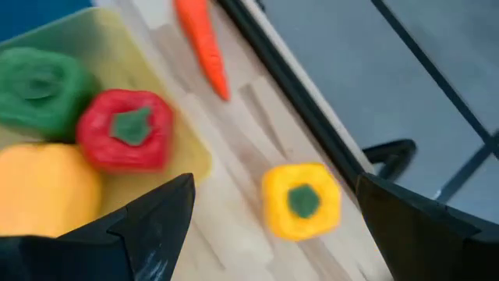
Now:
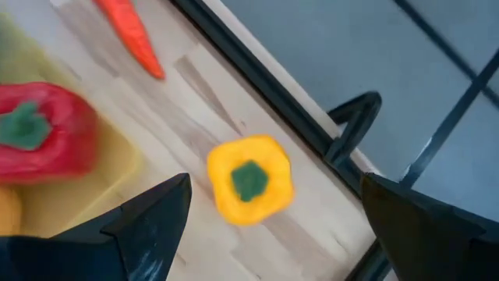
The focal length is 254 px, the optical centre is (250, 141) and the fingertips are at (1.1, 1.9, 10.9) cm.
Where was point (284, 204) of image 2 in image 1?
[331, 227]
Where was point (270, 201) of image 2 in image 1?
[320, 222]
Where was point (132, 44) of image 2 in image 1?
[209, 69]
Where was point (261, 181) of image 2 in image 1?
[314, 203]
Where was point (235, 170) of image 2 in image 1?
[292, 190]
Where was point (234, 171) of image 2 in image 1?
[291, 190]
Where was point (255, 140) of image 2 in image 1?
[311, 166]
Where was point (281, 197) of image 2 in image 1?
[330, 219]
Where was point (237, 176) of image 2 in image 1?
[293, 195]
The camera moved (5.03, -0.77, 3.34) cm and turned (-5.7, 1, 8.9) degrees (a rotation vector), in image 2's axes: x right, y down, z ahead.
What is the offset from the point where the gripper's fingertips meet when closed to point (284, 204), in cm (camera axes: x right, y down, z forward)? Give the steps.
Match in image 1: (331, 227)
Lens distortion: small
Without the rotation = (331, 227) rotated by (5.7, -1, -8.9) degrees = (334, 187)
Parallax in x = 334 - 284 = 50 px
Pixels from centre = 334 - 250 = 84 px
Depth = (focal length × move right - pixels from centre × move ahead) / parallax = (254 × 5.03 - 84 × 3.34) / 50 = (1277.62 - 280.56) / 50 = 997.06 / 50 = 19.9 cm
Right of the camera = (x - centre x) × depth / focal length = (284 - 250) × 19.9 / 254 = 2.7 cm
Down from the camera = (y - centre y) × depth / focal length = (204 - 141) × 19.9 / 254 = 4.9 cm
Offset = (right, down, depth) - fingertips = (2.7, 4.9, 19.9) - (1.1, 1.9, 10.9) = (1.6, 3.0, 9.0) cm
Between the fingers? no
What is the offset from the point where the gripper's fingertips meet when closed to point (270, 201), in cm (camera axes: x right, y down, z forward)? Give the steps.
Match in image 1: (320, 222)
Lens distortion: small
Without the rotation = (320, 222) rotated by (5.7, -1, -8.9) degrees = (323, 184)
Parallax in x = 323 - 270 = 53 px
Pixels from centre = 323 - 250 = 73 px
Depth = (focal length × move right - pixels from centre × move ahead) / parallax = (254 × 5.03 - 73 × 3.34) / 53 = (1277.62 - 243.82) / 53 = 1033.8 / 53 = 19.5 cm
Right of the camera = (x - centre x) × depth / focal length = (270 - 250) × 19.5 / 254 = 1.5 cm
Down from the camera = (y - centre y) × depth / focal length = (201 - 141) × 19.5 / 254 = 4.6 cm
Offset = (right, down, depth) - fingertips = (1.5, 4.6, 19.5) - (1.1, 1.9, 10.9) = (0.4, 2.7, 8.6) cm
Between the fingers? no
